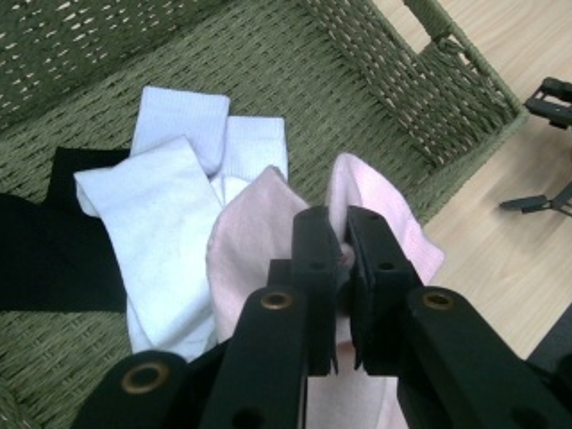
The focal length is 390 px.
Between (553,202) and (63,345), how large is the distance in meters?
0.42

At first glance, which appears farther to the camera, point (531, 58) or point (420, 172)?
point (531, 58)

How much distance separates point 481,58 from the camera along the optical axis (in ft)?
0.86

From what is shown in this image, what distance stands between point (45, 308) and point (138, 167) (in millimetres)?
119

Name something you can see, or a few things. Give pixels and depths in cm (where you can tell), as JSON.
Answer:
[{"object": "pink sock", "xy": [370, 190]}, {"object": "black sock", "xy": [4, 254], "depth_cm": 27.3}, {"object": "white socks", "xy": [161, 215], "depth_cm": 28.2}]

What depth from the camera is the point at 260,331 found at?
63 millimetres

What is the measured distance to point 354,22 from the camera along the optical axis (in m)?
0.34

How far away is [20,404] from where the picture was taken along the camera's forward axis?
267 millimetres

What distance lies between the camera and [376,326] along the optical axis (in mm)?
78

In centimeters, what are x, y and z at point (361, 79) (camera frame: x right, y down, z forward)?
(7.4, -13.1, 37.3)

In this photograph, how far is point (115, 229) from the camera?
0.906 feet

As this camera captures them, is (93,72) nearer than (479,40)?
Yes

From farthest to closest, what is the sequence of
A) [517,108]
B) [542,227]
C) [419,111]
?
[542,227]
[419,111]
[517,108]

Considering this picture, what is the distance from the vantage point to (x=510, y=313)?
36.7 centimetres

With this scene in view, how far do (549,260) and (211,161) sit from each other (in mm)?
350

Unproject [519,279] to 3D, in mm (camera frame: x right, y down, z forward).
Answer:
(232, 65, 376)

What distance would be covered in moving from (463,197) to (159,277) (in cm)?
29.3

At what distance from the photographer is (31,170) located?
29.8 centimetres
